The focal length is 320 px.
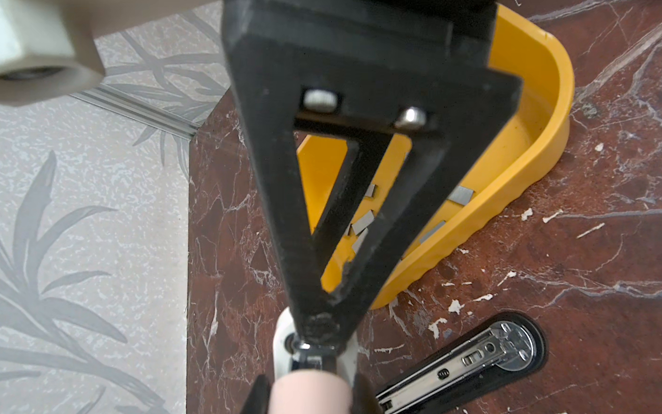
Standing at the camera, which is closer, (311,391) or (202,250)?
(311,391)

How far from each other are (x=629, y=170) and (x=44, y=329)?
69.6 centimetres

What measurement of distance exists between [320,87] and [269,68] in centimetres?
1.1

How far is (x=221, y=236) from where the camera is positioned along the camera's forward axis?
0.544m

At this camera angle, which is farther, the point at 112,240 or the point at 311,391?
the point at 112,240

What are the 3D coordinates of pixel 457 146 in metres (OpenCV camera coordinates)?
(0.030, -0.013, 0.078)

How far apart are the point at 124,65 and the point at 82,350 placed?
1.708ft

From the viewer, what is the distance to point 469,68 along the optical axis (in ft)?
0.232

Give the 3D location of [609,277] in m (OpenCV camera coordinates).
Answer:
(0.163, 0.039, 0.196)

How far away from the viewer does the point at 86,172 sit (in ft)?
1.970

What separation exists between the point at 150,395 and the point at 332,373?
0.582 metres

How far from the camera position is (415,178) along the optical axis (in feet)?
0.275

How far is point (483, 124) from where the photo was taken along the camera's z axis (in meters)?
0.076

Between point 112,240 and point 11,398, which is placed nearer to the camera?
point 11,398

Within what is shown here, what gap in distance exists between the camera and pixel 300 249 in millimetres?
82

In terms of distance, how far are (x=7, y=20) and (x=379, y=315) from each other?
28.9cm

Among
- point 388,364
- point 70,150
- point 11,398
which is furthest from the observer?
point 70,150

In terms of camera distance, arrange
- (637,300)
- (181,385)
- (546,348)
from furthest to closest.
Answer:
1. (181,385)
2. (546,348)
3. (637,300)

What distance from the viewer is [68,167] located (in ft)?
1.905

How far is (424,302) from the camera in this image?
0.884ft

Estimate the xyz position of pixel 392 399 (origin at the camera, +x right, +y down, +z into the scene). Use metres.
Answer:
(0.046, 0.137, 0.243)

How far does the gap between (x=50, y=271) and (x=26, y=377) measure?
14.9 centimetres

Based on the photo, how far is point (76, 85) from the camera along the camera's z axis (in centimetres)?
9.0
